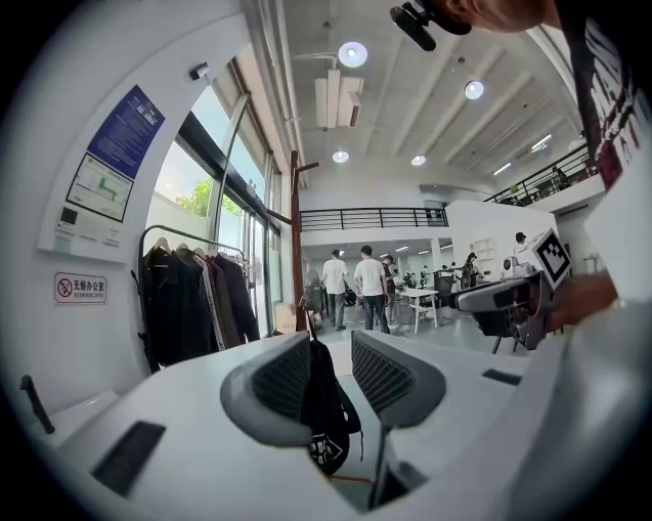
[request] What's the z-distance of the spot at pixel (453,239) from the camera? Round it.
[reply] 479cm, roughly.
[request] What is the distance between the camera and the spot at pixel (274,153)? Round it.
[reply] Roughly 349cm.
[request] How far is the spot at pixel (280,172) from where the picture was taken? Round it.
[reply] It's 432cm away.
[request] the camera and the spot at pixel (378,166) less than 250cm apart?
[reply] No
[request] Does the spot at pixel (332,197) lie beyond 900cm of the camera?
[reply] No
